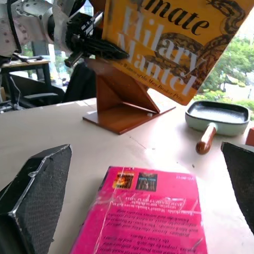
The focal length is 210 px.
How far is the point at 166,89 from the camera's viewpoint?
321 millimetres

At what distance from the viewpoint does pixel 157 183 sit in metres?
0.32

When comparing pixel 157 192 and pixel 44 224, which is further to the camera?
pixel 157 192

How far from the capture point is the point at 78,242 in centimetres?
23.4

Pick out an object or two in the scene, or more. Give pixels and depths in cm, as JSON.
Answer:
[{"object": "wooden handle", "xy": [206, 140], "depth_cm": 42.7}]

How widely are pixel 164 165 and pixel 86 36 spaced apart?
0.890ft

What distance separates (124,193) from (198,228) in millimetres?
110

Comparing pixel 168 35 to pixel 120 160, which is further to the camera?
pixel 120 160

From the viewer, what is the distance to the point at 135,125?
1.905ft

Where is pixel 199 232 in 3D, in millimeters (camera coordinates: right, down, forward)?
(85, 125, 244)

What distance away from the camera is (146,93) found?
590 millimetres

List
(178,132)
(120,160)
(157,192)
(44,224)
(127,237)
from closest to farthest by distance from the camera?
(44,224) < (127,237) < (157,192) < (120,160) < (178,132)

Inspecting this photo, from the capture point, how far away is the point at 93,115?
2.084 ft

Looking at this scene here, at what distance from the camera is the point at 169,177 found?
333 mm

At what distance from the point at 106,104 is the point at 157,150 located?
296mm

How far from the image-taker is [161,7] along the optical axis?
0.24 metres

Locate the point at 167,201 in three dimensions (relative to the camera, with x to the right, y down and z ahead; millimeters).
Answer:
(56, 104, 289)

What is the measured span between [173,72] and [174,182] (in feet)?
0.54
